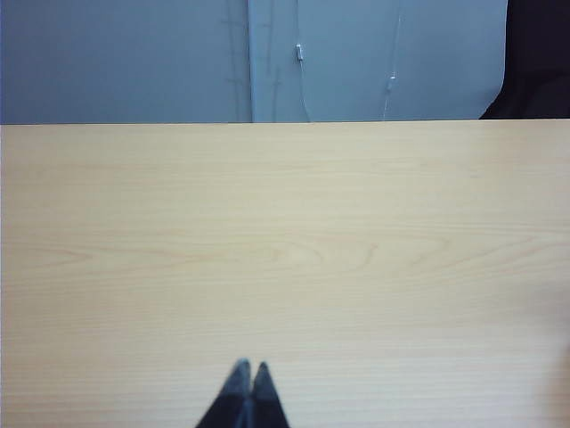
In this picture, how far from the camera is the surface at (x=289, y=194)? around 49.3 centimetres
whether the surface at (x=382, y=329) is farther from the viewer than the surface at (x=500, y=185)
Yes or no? no
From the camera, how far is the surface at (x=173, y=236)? around 41.6 centimetres
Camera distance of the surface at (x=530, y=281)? around 35.6 centimetres
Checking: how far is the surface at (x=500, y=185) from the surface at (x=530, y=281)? around 19.5 centimetres
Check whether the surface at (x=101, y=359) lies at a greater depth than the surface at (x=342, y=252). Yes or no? no
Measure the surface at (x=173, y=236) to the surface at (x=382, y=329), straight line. around 22.9 centimetres
